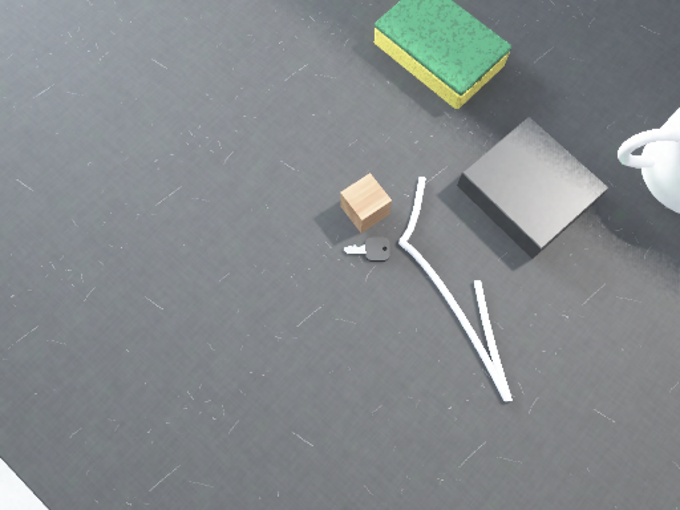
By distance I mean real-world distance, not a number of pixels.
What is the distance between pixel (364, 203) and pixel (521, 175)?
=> 5 inches.
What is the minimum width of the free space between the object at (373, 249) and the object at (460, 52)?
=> 6 inches.
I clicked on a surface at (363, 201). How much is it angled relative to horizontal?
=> 0 deg.
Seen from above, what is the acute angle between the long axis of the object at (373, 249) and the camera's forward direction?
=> 88 deg.
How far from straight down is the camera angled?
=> 19 deg.
